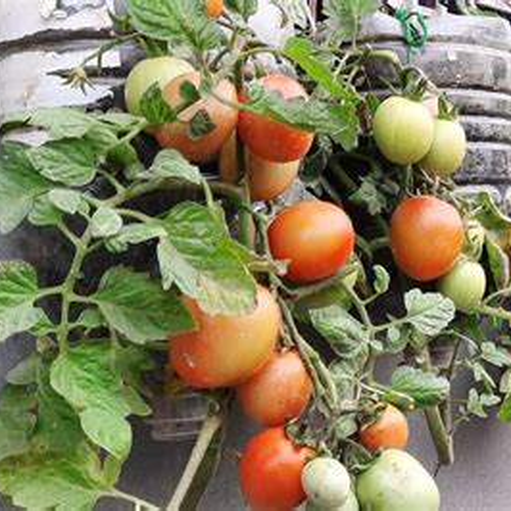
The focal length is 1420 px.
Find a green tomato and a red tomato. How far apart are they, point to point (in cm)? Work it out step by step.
Green tomato: pixel (150, 77), depth ≈ 96.3 cm
Red tomato: pixel (225, 344), depth ≈ 93.7 cm
Offset in the image plane ≈ 18.8 cm
Depth offset = 96.3 - 93.7 = 2.6 cm
Total distance = √(offset in the image plane² + depth offset²) = √(18.8² + 2.6²) = 19.0 cm
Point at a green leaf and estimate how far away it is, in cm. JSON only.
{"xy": [204, 262], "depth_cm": 90.4}
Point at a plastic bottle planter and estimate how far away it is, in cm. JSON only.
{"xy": [471, 91], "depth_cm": 125.9}
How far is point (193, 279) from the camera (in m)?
0.90
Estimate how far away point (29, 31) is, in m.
1.02
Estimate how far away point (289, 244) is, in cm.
102.0
